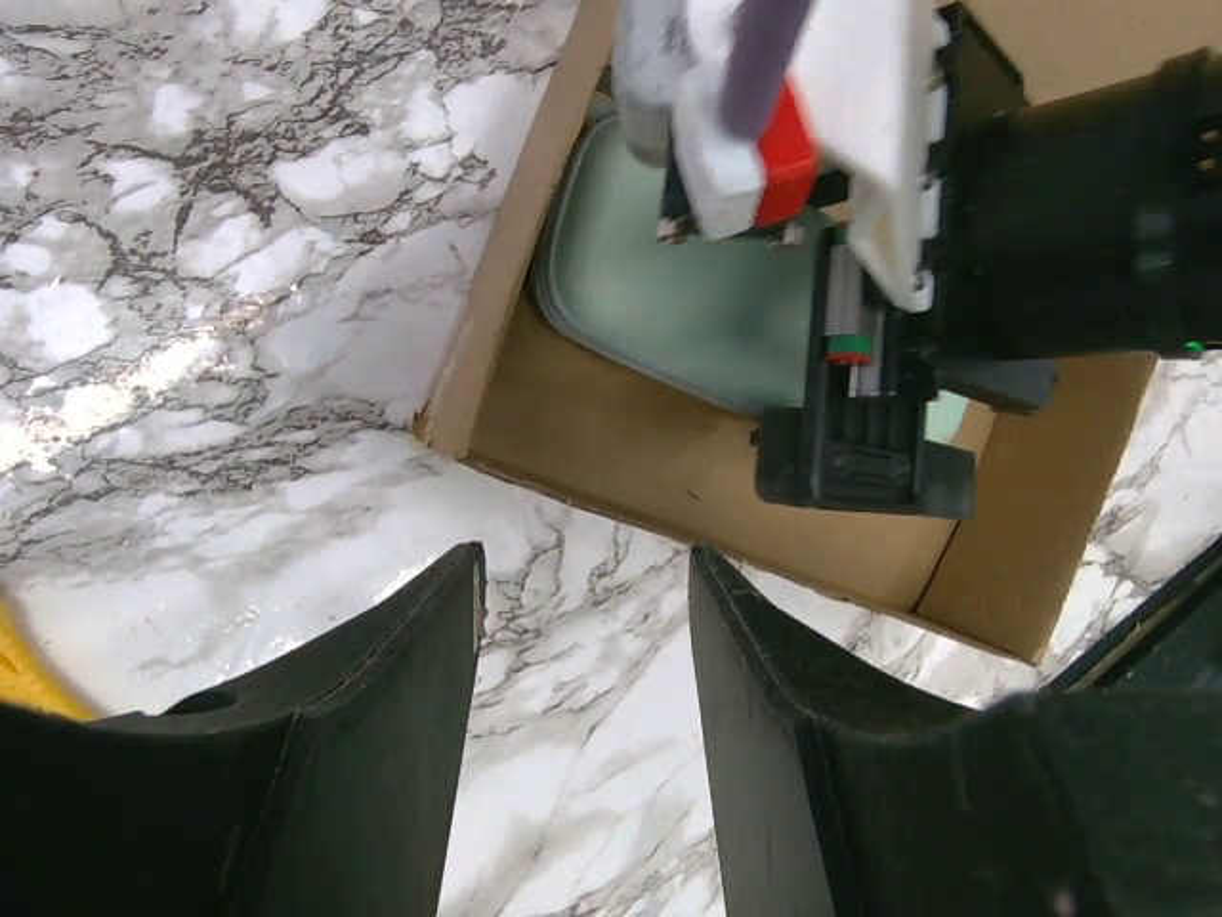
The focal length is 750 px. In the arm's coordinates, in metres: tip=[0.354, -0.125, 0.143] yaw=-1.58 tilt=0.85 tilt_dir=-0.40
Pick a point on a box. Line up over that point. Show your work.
Box: pixel (545, 415)
Where the gripper would land: (457, 486)
Error right in the image: about 0.030 m
Error up in the image: about 0.025 m
Image right, in the arm's axes = (cos(yaw), sin(yaw)) = (cos(-1.58), sin(-1.58)) = (-0.009, -1.000)
Image up, in the arm's axes = (-sin(yaw), cos(yaw)) = (1.000, -0.009)
Move = error right * image right + error up * image up = 0.030 * (-0.009, -1.000) + 0.025 * (1.000, -0.009) = (0.025, -0.030) m
Target = tip + move = (0.354, -0.125) + (0.025, -0.030) = (0.379, -0.155) m
Distance to move = sqrt(0.025^2 + (-0.030)^2) = 0.039 m
Already lined up (within 0.02 m)? 0.039 >= 0.02, so no
